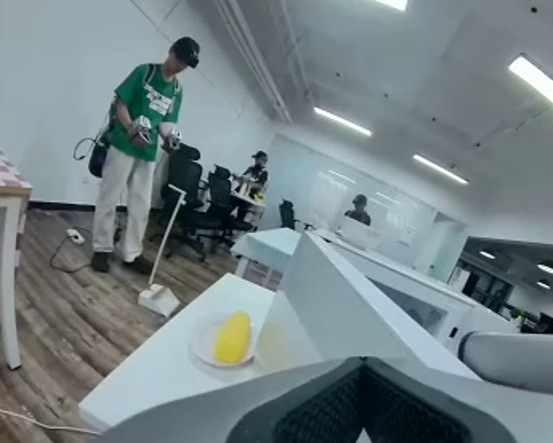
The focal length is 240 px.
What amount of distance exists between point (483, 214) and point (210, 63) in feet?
19.89

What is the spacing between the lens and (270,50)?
397.2cm

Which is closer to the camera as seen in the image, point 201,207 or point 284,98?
point 201,207

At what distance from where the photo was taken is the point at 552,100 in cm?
104.8

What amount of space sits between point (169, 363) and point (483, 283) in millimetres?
6667

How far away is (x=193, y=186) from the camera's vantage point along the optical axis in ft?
10.43

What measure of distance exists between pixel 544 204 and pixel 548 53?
2.56 meters

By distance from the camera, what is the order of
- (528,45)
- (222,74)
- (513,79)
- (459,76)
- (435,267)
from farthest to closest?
(435,267)
(222,74)
(459,76)
(513,79)
(528,45)

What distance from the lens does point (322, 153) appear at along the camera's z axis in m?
5.57

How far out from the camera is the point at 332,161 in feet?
18.08

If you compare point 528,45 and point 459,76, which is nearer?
point 528,45

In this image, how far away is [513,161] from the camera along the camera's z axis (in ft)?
10.49

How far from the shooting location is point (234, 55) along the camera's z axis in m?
3.76

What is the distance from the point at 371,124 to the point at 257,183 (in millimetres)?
3011

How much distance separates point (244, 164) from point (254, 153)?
409 mm

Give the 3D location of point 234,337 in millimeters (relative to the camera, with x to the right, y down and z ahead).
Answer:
(-81, 200, 413)

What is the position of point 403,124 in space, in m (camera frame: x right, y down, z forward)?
(2.575, -2.173, 4.545)

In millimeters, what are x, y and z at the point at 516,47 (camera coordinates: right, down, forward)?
(2394, -2073, 1486)

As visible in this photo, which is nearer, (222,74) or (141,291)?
(141,291)

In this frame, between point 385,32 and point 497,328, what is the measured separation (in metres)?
3.91

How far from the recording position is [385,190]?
514.7cm

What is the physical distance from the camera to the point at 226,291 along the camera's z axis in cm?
67.7

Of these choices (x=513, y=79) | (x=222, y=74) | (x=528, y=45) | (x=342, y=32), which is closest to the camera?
(x=528, y=45)
